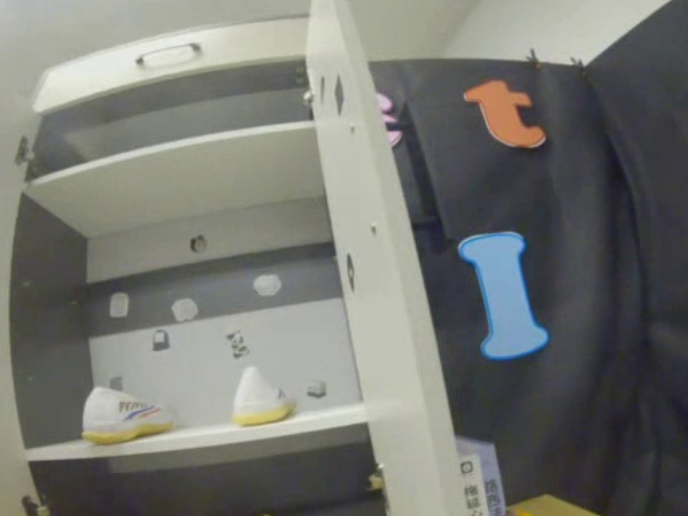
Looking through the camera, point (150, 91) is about 0.651 m away.
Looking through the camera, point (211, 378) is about 0.708 m away.
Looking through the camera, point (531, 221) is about 0.966 m away.
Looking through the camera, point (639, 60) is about 0.891 m away.
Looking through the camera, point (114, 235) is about 0.797 m away.
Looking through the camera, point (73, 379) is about 0.611 m away.
